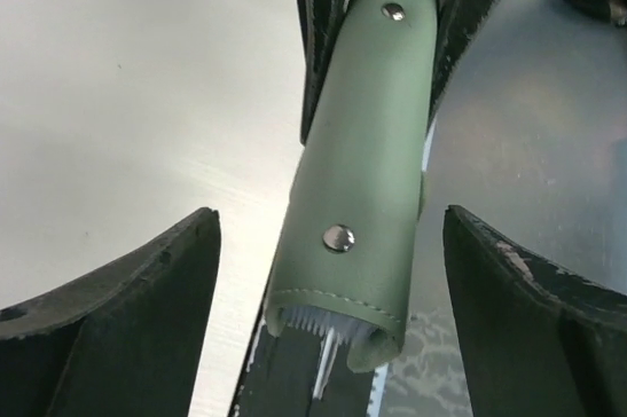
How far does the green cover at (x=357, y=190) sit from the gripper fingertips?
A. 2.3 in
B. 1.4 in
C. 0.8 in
B
